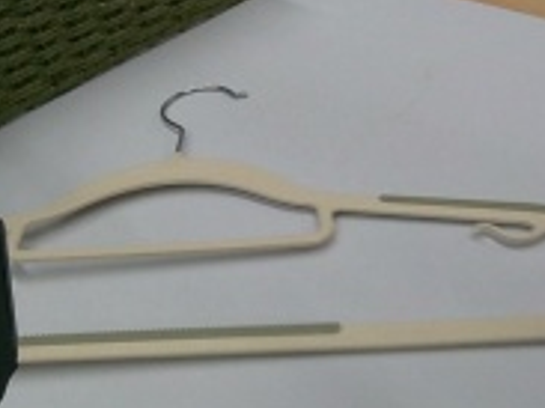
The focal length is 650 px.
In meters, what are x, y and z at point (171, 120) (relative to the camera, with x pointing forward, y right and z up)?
(0.383, -0.061, 0.050)

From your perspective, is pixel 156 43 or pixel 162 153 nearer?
pixel 162 153

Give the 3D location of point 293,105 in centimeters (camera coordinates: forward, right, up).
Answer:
(38.0, 1.1, 5.7)

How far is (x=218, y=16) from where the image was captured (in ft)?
1.582

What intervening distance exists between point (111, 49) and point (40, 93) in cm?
5.8

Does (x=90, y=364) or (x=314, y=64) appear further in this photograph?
(x=314, y=64)

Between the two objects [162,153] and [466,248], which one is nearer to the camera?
[466,248]

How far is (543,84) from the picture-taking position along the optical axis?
0.369m

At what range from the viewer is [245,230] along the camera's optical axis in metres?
0.304

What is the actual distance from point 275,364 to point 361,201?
0.097 m

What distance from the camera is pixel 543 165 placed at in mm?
317

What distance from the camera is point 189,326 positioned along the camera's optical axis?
0.265m

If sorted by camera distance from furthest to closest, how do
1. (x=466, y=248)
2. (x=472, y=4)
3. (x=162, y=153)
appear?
(x=472, y=4), (x=162, y=153), (x=466, y=248)

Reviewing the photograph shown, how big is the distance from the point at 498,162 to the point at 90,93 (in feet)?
0.832

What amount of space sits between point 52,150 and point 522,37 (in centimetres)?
29.5

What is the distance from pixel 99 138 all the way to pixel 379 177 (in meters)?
0.165

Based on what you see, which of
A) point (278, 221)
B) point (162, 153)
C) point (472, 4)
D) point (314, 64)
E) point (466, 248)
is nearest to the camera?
point (466, 248)

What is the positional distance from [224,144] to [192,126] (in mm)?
29

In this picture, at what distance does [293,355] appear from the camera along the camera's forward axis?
0.249m

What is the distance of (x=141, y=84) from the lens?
1.377ft

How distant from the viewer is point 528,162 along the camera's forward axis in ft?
1.054

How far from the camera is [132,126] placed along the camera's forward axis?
0.382m

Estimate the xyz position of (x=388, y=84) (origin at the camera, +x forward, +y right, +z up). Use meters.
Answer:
(0.387, 0.068, 0.070)
